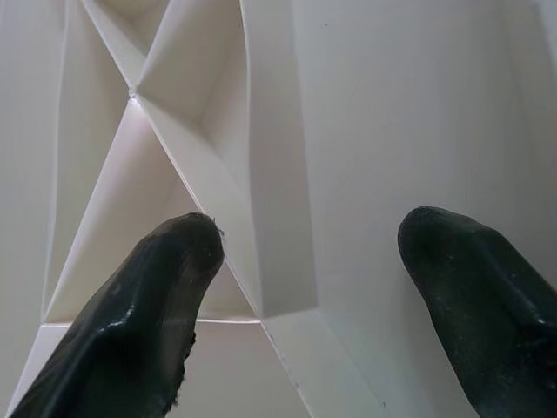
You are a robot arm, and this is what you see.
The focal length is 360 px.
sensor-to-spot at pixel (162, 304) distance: 63 millimeters
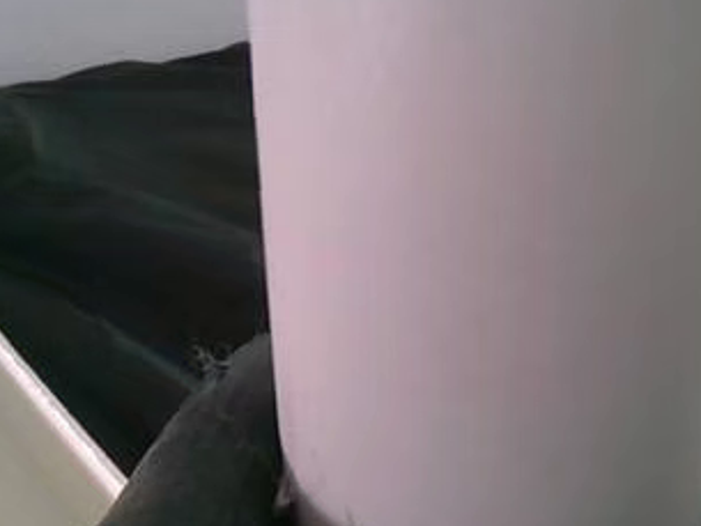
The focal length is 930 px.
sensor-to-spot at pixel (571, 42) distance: 51 millimeters
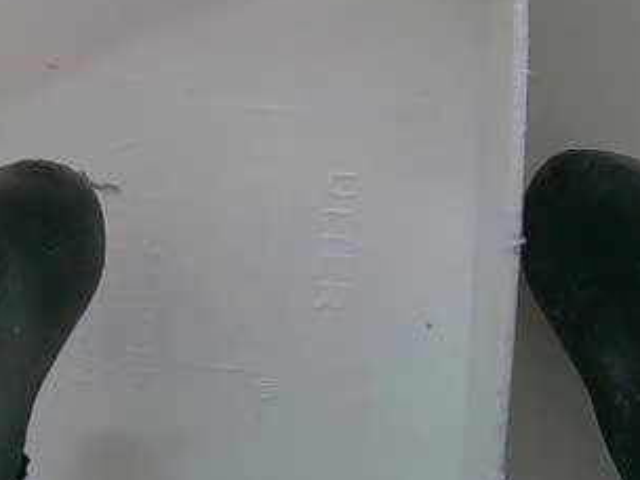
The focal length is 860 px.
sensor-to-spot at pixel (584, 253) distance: 88 millimeters
